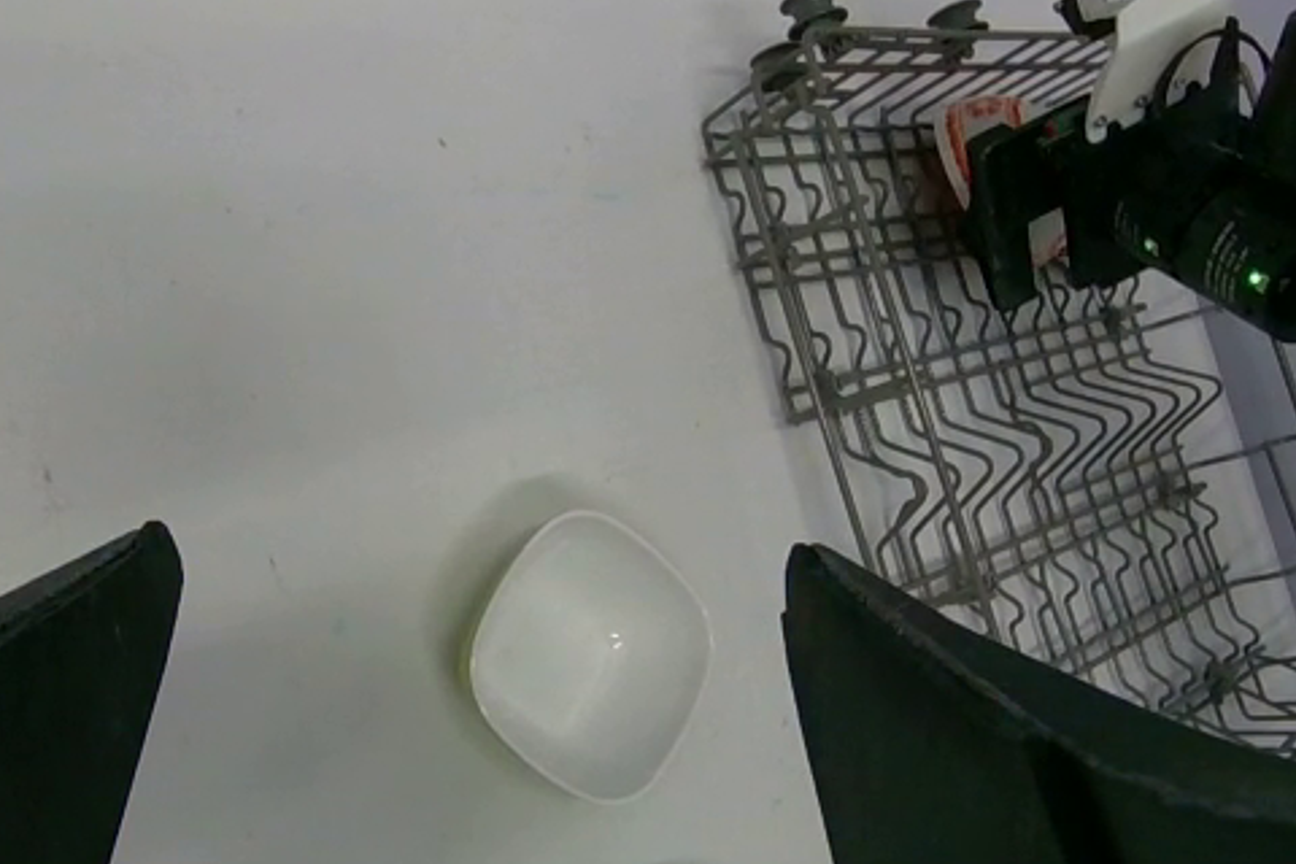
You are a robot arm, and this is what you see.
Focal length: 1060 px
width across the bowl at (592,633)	9.6cm.
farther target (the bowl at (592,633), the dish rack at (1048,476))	The dish rack.
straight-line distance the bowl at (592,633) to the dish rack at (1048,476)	35.1cm.
